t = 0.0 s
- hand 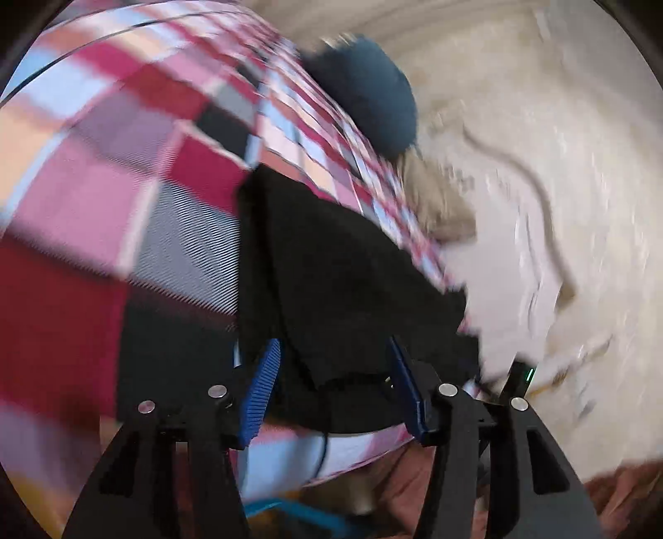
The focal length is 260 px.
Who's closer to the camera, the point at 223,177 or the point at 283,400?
The point at 283,400.
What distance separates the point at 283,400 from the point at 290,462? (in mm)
Roughly 39 mm.
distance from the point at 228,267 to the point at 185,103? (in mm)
Roughly 149 mm.
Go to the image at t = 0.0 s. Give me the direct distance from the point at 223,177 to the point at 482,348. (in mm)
Roughly 1029 mm.
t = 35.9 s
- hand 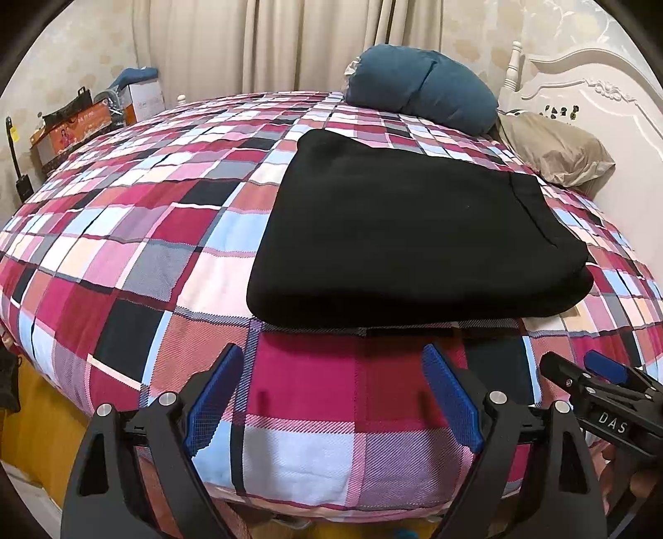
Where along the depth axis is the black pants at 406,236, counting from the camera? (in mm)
Roughly 163 mm.
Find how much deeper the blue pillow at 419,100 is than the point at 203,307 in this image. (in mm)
Roughly 504 mm.
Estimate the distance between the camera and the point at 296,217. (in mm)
Roughly 171 mm.
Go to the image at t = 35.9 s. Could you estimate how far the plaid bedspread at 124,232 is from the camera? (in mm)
Roughly 209 mm.
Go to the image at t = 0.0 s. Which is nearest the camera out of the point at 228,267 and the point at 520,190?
The point at 228,267.
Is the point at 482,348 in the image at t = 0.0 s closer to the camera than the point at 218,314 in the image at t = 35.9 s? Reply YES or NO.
NO.
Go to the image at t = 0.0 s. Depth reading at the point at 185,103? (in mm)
Roughly 145 mm.
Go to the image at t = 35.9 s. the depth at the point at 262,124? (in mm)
Roughly 510 mm.
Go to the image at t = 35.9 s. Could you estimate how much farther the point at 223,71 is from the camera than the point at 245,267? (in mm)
Roughly 984 mm.
